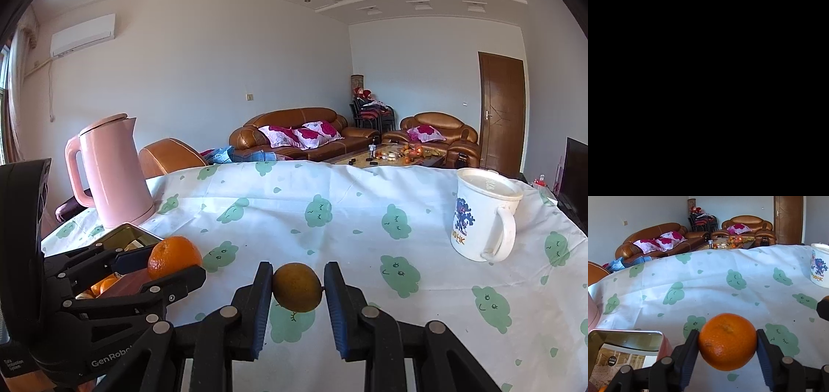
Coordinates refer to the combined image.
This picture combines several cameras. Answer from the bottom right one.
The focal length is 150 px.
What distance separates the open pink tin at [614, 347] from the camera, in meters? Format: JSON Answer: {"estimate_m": 0.187}
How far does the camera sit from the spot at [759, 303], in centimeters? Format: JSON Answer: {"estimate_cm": 24.9}
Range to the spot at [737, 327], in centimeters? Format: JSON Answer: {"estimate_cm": 10.0}
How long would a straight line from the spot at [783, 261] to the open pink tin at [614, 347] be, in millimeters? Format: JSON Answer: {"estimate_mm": 429}
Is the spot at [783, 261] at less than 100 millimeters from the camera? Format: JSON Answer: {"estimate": false}
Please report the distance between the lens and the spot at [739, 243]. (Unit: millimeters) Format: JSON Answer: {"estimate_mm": 1914}
